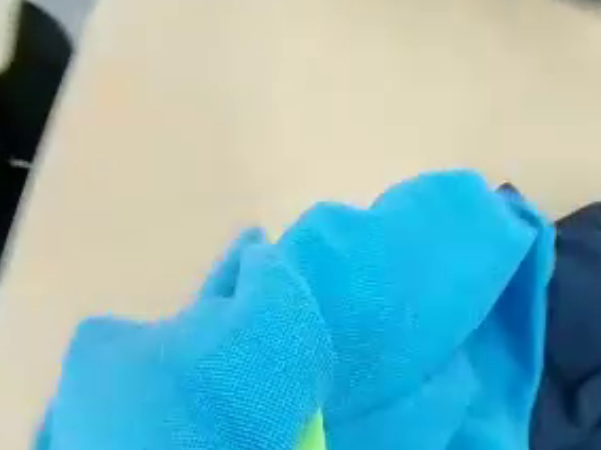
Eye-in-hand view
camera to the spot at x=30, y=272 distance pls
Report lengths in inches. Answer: ~23.3in.
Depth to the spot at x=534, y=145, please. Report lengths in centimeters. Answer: ~58.5cm.
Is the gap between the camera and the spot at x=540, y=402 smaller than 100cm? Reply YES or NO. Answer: YES.
